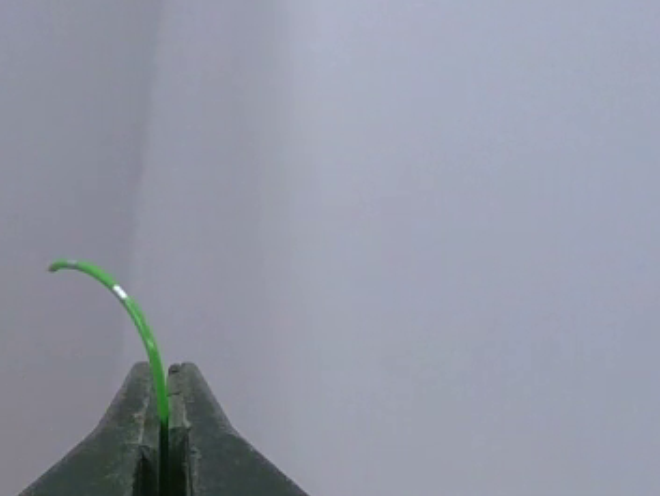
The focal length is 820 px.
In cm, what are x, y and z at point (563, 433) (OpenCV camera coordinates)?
(11.0, 9.0, 41.4)

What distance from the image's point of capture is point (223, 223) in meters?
0.636

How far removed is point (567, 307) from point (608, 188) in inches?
2.31

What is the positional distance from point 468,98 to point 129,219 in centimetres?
35.1

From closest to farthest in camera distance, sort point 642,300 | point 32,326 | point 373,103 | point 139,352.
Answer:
point 642,300, point 373,103, point 32,326, point 139,352

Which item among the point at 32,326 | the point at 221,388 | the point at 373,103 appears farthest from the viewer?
the point at 32,326

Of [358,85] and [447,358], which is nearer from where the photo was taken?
[447,358]

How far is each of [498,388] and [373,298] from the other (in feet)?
0.337

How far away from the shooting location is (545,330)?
1.390 feet

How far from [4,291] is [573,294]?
1.503 feet

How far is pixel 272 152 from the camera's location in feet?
1.935

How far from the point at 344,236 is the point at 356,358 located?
0.078m

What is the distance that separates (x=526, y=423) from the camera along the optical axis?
1.406ft

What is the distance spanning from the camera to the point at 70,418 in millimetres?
738

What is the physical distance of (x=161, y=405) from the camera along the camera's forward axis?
4.51 inches

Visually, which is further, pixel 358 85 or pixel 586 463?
pixel 358 85

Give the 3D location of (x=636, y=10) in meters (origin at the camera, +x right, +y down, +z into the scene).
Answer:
(0.137, -0.108, 0.412)

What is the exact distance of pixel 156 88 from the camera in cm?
68.3

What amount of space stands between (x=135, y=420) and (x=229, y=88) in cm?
54.6

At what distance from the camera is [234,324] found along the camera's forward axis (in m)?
0.624

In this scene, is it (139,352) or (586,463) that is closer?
(586,463)

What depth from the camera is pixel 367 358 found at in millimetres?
515

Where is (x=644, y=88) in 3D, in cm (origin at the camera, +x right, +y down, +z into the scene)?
(13.9, -7.1, 40.6)
